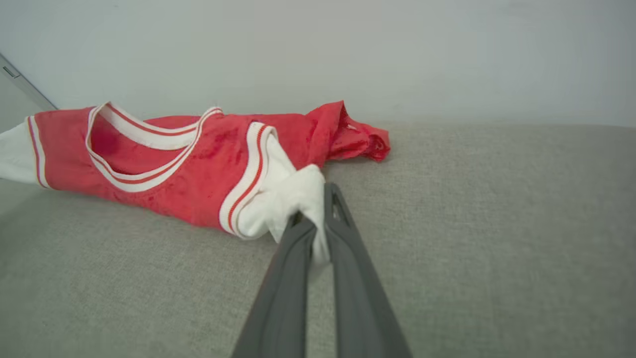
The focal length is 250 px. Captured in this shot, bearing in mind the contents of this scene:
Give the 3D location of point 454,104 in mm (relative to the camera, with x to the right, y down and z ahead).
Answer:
(241, -125, 421)

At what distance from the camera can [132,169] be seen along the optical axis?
21.6cm

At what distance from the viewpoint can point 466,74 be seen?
380mm

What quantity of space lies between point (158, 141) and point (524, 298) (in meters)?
0.30

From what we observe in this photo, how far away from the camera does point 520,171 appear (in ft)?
0.69

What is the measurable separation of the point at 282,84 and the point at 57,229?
38.2 centimetres

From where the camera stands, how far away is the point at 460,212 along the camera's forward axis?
189 mm

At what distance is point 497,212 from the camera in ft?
0.60

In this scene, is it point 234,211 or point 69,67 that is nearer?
point 234,211

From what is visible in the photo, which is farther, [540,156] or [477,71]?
[477,71]

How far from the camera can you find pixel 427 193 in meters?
0.21

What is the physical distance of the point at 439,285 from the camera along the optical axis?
0.506ft

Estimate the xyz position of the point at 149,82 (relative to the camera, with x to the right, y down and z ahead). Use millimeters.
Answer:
(-372, -206, 526)

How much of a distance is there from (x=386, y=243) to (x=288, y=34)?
1.203ft

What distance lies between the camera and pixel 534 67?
13.79 inches

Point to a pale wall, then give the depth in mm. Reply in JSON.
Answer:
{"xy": [318, 49], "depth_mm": 401}

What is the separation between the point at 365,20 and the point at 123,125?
0.34m

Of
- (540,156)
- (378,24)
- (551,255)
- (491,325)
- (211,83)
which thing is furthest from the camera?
(211,83)

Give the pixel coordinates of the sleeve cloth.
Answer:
(298,199)
